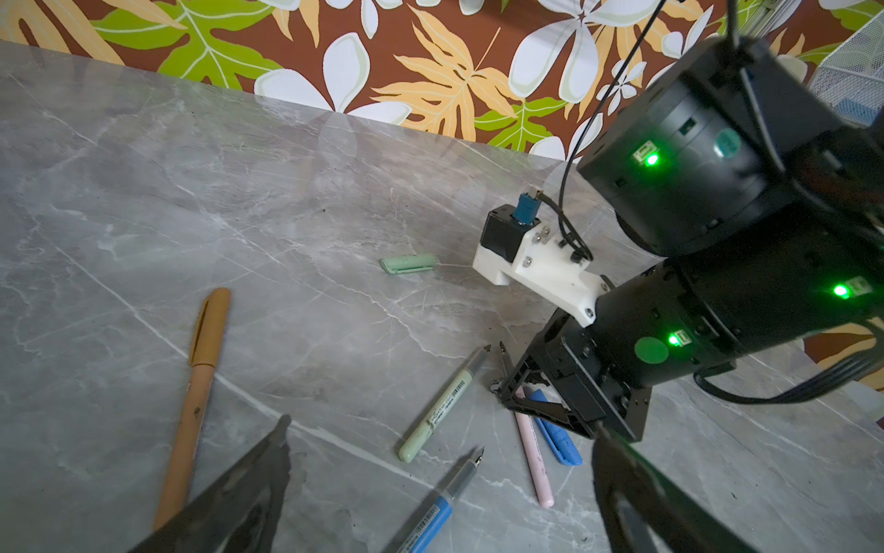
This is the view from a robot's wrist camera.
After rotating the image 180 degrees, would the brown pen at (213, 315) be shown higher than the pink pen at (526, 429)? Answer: no
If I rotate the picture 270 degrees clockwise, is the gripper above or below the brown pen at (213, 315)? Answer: above
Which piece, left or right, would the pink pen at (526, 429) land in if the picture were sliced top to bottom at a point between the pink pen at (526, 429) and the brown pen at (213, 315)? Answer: right
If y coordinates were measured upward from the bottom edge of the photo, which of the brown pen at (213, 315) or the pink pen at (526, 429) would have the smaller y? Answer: the pink pen
